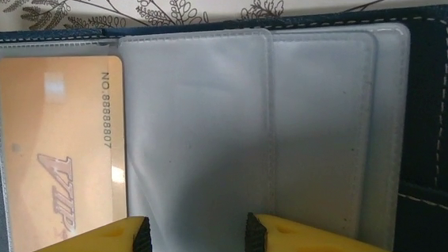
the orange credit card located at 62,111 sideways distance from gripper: 4.8 centimetres to the left.
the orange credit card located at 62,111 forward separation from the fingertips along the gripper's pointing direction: 2.8 centimetres.
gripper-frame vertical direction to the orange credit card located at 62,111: Up.
